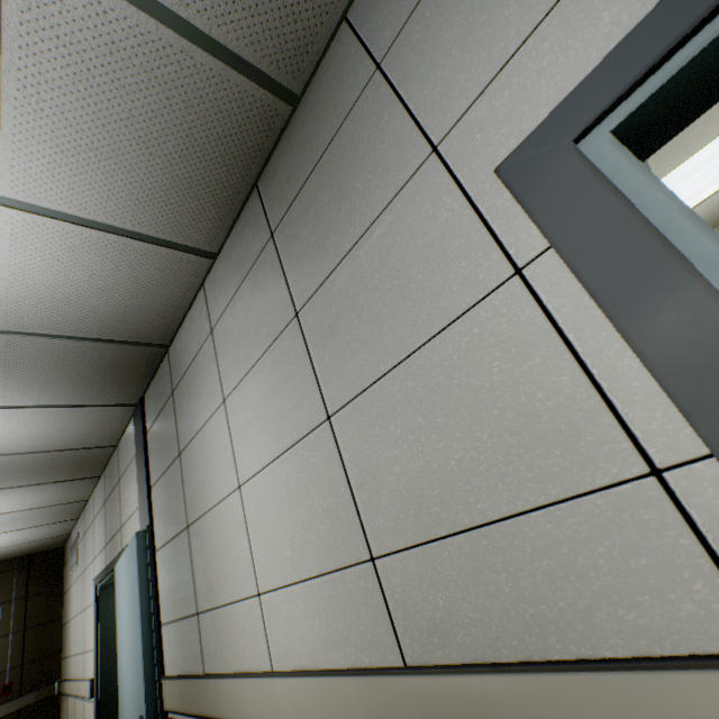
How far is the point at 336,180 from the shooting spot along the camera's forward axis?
1408mm

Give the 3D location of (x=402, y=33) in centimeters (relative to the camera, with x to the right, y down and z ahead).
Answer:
(14, -109, 120)

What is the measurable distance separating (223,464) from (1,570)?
769 centimetres

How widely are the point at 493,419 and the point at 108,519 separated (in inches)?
193

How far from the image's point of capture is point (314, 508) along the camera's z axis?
4.50 feet

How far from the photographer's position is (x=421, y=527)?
1.01 meters

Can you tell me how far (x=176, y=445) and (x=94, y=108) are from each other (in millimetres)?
2000

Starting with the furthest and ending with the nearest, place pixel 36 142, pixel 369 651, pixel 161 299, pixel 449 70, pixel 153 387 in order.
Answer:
pixel 153 387, pixel 161 299, pixel 36 142, pixel 369 651, pixel 449 70

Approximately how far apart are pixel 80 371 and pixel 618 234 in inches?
131

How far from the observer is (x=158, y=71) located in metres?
1.38

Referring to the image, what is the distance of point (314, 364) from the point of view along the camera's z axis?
1435 millimetres

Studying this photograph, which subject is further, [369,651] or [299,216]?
[299,216]

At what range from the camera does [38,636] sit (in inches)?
243

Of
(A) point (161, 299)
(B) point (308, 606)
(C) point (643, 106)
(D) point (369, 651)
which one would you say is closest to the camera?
(C) point (643, 106)

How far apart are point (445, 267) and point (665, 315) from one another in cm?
51

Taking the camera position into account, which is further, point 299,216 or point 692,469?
point 299,216

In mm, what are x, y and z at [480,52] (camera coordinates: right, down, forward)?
(328, -834, 976)

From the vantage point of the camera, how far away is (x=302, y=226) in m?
1.56

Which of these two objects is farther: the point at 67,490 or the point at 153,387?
the point at 67,490

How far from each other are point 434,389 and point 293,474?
0.78 metres

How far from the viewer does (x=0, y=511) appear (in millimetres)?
4520

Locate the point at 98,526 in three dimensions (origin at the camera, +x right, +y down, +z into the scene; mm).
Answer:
(-3329, 2126, 4582)

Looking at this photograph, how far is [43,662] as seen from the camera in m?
6.06
